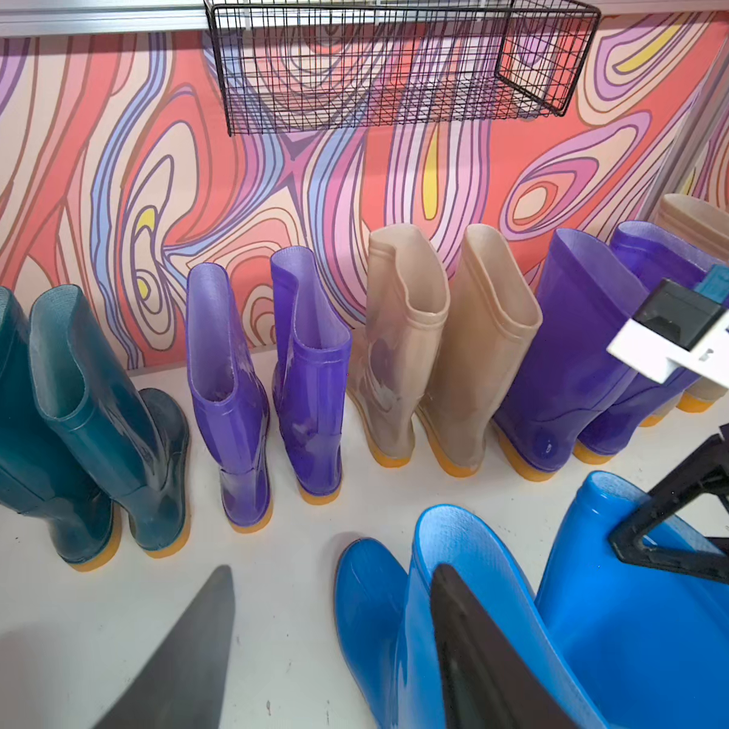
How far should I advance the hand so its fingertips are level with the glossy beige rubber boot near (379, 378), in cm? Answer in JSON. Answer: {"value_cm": 36}
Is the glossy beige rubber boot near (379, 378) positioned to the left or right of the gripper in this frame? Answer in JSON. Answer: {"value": "right"}
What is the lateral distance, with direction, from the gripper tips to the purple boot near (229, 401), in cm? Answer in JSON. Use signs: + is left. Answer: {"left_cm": 7}
